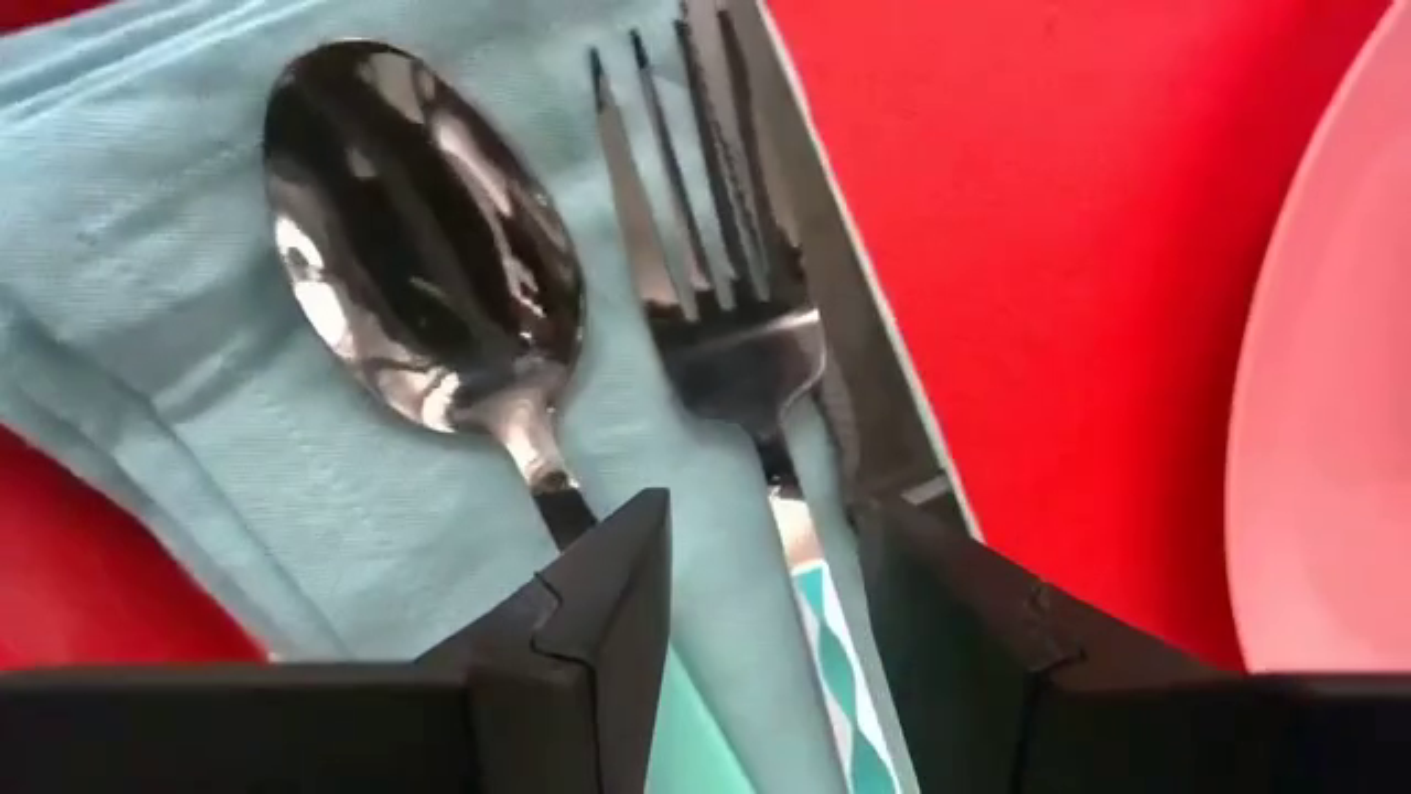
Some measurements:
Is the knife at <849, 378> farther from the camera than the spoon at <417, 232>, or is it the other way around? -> The knife is the more distant one.
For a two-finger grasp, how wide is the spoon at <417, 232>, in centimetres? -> That'd be about 4.1 cm.
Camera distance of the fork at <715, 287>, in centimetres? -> It's roughly 12.7 cm from the lens.
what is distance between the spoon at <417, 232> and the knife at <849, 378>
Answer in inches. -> Estimated: 3.2 in.
